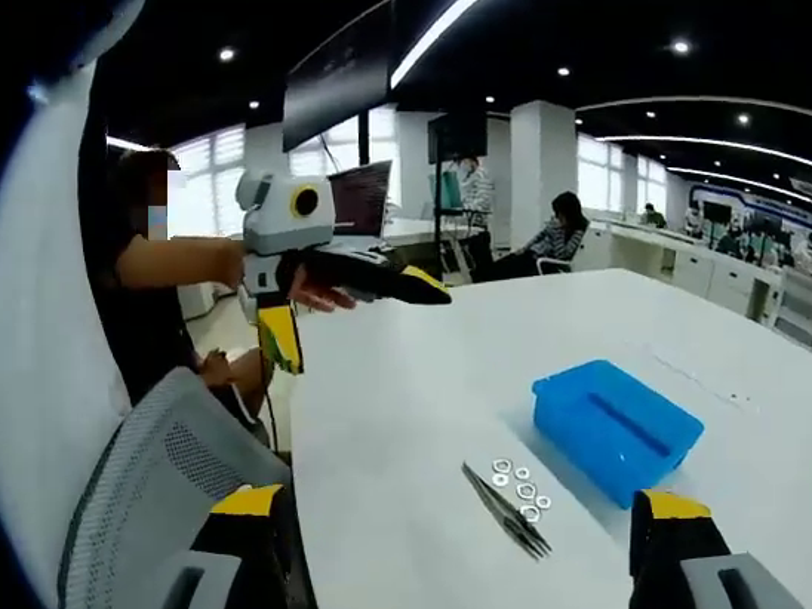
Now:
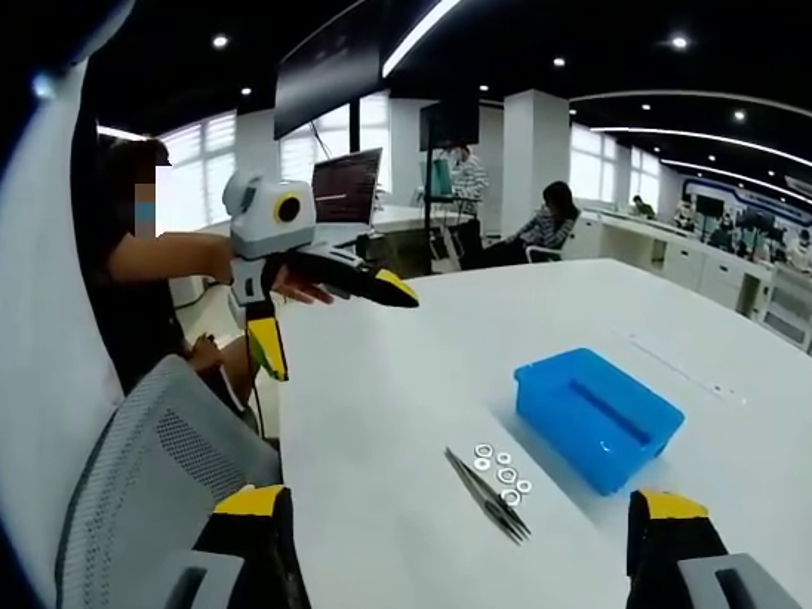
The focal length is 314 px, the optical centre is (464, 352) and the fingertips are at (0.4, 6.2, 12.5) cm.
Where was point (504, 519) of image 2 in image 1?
[524, 535]
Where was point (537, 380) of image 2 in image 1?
[554, 392]
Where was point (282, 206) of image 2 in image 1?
[299, 198]
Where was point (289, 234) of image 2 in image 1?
[307, 230]
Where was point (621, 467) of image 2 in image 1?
[641, 480]
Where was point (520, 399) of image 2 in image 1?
[538, 412]
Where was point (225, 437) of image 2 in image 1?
[235, 450]
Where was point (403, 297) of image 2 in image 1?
[434, 292]
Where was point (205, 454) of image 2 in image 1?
[213, 468]
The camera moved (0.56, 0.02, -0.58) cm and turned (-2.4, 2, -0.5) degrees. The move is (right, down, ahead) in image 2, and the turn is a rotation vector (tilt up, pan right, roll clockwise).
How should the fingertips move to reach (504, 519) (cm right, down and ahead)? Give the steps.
In image 1: (524, 535)
Lens distortion: too large to triangulate
Estimated depth ≈ 23.7 cm
Right of the camera ≈ 3.4 cm
Down from the camera ≈ 14.1 cm
From the fingertips = (right, down, depth) − fingertips = (3.4, 14.1, 23.7) − (0.4, 6.2, 12.5) = (3.0, 7.9, 11.2) cm
Between the fingers? no
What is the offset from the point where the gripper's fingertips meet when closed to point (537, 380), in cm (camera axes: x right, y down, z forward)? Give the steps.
In image 1: (554, 392)
Lens distortion: small
Corrected for the turn = (554, 392) rotated by (2.4, -2, 0.5) degrees = (542, 379)
Parallax in x = 542 − 537 = 5 px, too small to triangulate
Estimated depth ≈ 35.8 cm
Right of the camera ≈ 8.5 cm
Down from the camera ≈ 3.2 cm
From the fingertips = (right, down, depth) − fingertips = (8.5, 3.2, 35.8) − (0.4, 6.2, 12.5) = (8.1, -3.0, 23.3) cm
Between the fingers? no
